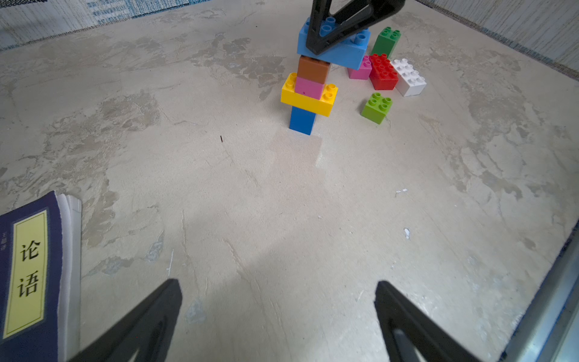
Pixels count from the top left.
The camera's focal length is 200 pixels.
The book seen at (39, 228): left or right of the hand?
My answer: left.
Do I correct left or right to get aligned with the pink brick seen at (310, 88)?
Confirmed: right.
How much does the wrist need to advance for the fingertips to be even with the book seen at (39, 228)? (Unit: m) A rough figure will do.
Approximately 0.08 m.
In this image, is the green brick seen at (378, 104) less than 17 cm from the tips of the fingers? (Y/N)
N
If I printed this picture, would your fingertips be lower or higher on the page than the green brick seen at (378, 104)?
The fingertips are lower in the picture.
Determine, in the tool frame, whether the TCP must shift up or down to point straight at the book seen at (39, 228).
The gripper should go down.
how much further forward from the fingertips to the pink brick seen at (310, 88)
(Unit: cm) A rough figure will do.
Around 18 cm to go.
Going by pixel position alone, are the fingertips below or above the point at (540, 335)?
The fingertips appear above the point at (540, 335) in the picture.
